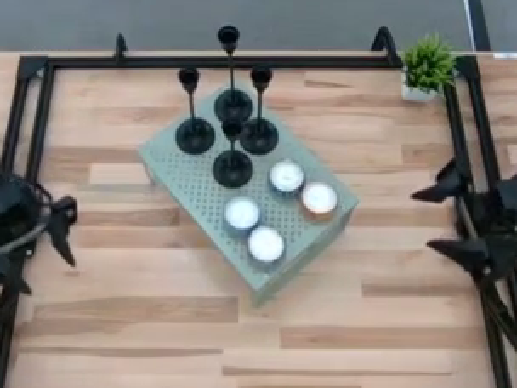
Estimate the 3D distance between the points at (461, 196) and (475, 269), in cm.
11.0
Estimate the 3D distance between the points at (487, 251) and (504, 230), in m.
0.07
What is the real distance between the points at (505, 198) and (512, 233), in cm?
8.9
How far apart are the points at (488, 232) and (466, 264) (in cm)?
5.7
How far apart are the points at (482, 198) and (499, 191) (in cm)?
4.2
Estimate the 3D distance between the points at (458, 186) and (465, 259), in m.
0.11
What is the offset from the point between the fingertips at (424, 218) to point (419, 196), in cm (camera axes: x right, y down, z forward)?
0.1, -2.9, 2.5
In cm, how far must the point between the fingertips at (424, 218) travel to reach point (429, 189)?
4.8
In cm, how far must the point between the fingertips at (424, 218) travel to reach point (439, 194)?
6.0
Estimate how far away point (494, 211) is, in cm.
78.0
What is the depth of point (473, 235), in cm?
78.7
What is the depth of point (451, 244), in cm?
75.0
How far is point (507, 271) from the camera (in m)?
0.72
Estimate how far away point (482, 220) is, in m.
0.78
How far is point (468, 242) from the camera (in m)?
0.75
